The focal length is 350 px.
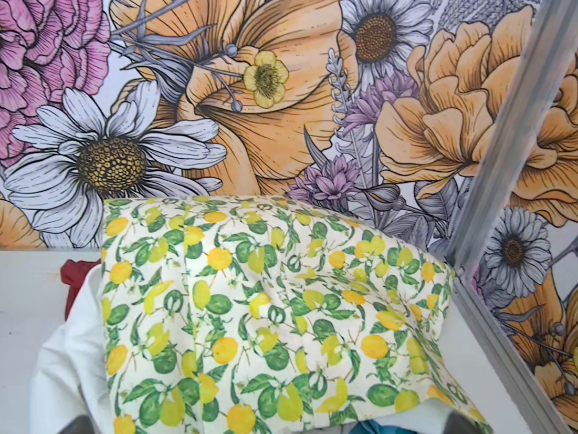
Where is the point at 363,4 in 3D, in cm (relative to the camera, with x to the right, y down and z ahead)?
(8.7, -23.7, 43.8)

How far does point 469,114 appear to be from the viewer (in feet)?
1.699

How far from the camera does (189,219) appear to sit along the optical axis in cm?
35.1

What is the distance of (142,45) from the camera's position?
0.439m

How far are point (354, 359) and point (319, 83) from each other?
0.332 meters

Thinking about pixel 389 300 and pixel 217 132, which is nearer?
pixel 389 300

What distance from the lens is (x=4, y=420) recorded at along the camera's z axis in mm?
328

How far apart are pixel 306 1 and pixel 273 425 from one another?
0.424 m

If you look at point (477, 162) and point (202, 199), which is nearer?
point (202, 199)

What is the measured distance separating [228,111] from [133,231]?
0.708 ft

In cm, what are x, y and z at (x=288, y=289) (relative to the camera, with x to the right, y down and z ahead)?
(-0.2, 6.7, 34.3)

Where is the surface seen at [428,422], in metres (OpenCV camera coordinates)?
(0.105, 0.146, 0.269)

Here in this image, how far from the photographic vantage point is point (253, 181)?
21.36 inches

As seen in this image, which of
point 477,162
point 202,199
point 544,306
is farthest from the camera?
point 477,162

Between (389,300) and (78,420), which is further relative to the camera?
(389,300)

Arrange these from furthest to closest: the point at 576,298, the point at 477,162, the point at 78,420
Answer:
the point at 477,162 > the point at 576,298 > the point at 78,420

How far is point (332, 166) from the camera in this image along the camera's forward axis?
1.771 ft

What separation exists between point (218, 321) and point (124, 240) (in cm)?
12.8

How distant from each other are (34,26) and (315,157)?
1.279 feet

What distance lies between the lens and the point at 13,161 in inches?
19.54

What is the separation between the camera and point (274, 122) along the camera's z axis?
500mm

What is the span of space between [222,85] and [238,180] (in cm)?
13.2

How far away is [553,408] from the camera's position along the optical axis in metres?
0.447
